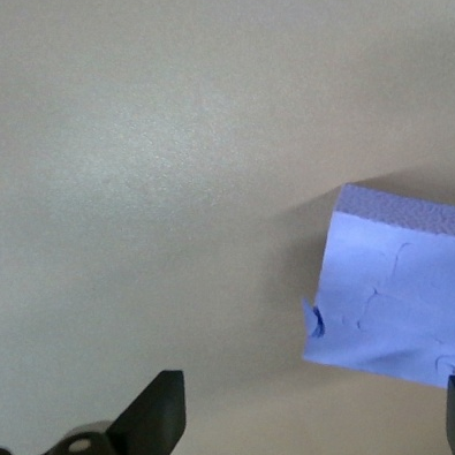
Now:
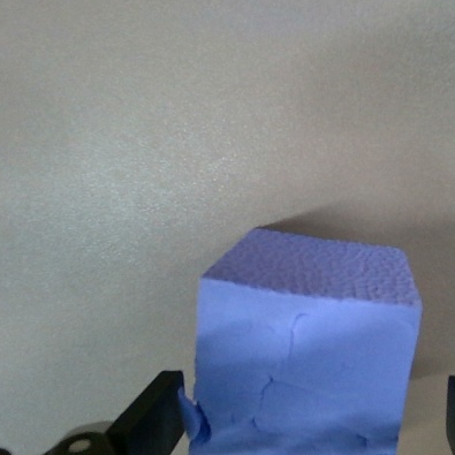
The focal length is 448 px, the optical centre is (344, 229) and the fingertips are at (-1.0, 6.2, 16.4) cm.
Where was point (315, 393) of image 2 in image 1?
[408, 304]
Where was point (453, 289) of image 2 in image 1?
out of view
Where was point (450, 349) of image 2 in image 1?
out of view
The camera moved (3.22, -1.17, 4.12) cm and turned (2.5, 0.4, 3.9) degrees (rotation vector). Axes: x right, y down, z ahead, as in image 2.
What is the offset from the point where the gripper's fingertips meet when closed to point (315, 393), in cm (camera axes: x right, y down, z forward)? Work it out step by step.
Match in image 1: (408, 304)
Lens distortion: small
Corrected for the turn = (408, 304) rotated by (-2.5, -0.4, -3.9) degrees = (411, 320)
Shift in x = 411 - 315 = 96 px
Pixels from centre = 411 - 344 = 67 px
Depth = (focal length · move right - pixels from centre · move ahead) / shift = (448 · 3.22 - 67 · 4.12) / 96 = (1442.56 - 276.04) / 96 = 1166.52 / 96 = 12.2 cm
Right of the camera = (x - centre x) · depth / focal length = (315 - 344) · 12.2 / 448 = -0.8 cm
Down from the camera = (y - centre y) · depth / focal length = (393 - 229) · 12.2 / 448 = 4.5 cm
From the fingertips = (right, down, depth) - fingertips = (-0.8, 4.5, 12.2) - (-1.0, 6.2, 16.4) = (0.2, -1.7, -4.2) cm
Is that point where the fingertips would close? no
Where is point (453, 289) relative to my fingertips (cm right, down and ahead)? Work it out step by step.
Match in image 1: out of view, so can't triangulate
Estimated depth ≈ 17.5 cm
Right of the camera = (x - centre x) · depth / focal length = (453 - 344) · 17.5 / 448 = 4.3 cm
Down from the camera = (y - centre y) · depth / focal length = (289 - 229) · 17.5 / 448 = 2.3 cm
From the fingertips = (right, down, depth) - fingertips = (4.3, 2.3, 17.5) - (-1.0, 6.2, 16.4) = (5.3, -3.9, 1.1) cm
Is that point where the fingertips would close? no
